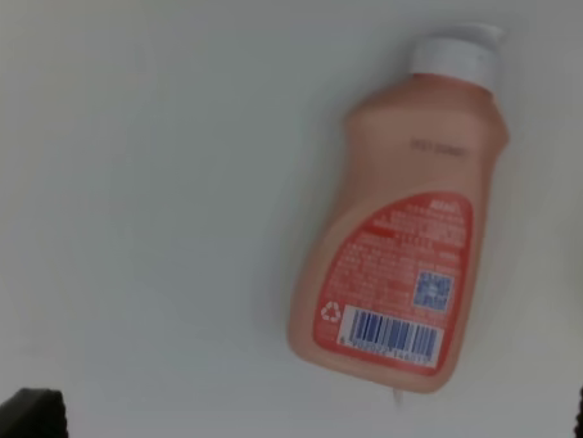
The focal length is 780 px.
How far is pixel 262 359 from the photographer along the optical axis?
0.266 metres

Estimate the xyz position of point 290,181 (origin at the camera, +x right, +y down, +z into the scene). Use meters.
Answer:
(0.000, -0.013, 0.266)

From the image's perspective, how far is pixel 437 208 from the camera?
23.3 cm

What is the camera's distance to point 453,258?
23.4cm

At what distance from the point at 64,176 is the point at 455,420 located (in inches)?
6.18

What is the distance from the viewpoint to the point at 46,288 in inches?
10.61

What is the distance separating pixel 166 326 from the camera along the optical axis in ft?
0.879

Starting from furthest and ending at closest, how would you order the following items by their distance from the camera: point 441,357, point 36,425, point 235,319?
1. point 235,319
2. point 441,357
3. point 36,425

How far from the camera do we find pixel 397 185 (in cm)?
23.4

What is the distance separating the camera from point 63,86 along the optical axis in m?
0.270

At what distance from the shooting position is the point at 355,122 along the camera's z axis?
243mm

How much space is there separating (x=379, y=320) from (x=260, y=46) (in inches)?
4.03

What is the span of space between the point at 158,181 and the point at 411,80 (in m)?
0.092

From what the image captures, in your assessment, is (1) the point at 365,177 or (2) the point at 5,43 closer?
(1) the point at 365,177

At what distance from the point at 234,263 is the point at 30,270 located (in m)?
0.070

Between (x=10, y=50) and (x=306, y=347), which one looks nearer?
(x=306, y=347)

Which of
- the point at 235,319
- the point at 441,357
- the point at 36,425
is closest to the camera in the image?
the point at 36,425

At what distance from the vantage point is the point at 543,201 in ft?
0.864

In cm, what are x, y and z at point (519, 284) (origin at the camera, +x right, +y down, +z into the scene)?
(7.7, 2.2, 26.3)

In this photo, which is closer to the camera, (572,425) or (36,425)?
(36,425)

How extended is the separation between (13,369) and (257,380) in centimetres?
8.4

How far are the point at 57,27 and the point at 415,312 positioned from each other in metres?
0.155

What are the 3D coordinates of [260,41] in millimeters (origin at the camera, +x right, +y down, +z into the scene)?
(-11, -61, 267)
